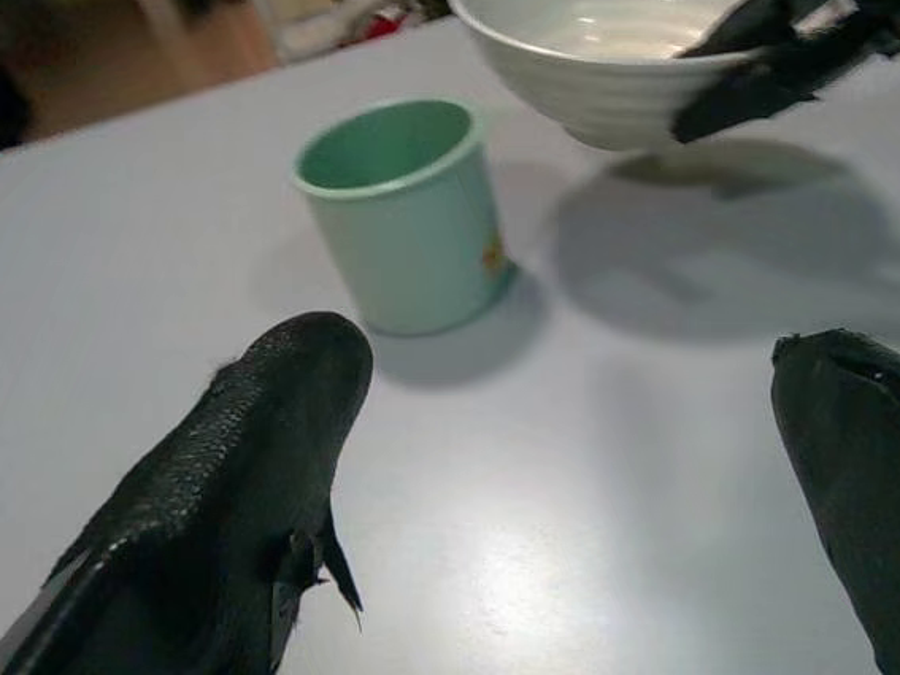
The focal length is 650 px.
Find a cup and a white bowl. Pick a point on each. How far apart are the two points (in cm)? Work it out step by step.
Cup: at (415, 231), depth: about 25.2 cm
White bowl: at (580, 15), depth: about 33.3 cm
Difference across the image: about 14.0 cm
Depth difference = 33.3 - 25.2 = 8.1 cm
Distance = sqrt(difference across the image^2 + depth difference^2) = sqrt(14.0^2 + 8.1^2) = 16.2 cm
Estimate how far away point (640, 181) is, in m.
0.359
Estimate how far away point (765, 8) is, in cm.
23.4
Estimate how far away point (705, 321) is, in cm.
27.6
